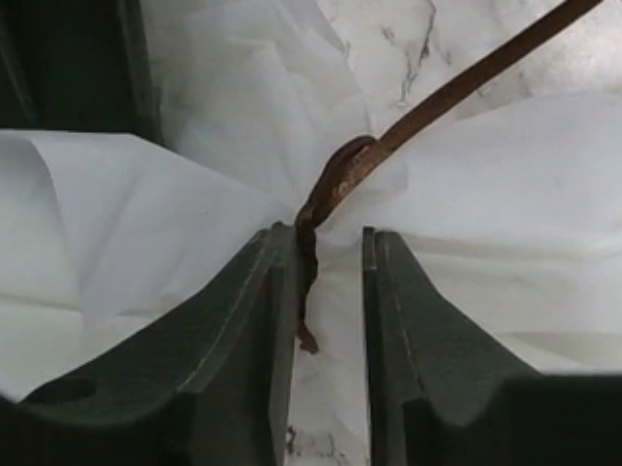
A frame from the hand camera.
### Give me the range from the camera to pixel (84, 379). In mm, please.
81

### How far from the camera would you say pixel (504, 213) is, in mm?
164

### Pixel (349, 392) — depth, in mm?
194

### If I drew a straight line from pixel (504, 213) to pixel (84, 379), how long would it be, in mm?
107

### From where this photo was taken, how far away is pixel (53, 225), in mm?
156

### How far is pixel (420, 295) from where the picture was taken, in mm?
107

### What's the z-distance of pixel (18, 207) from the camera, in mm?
154

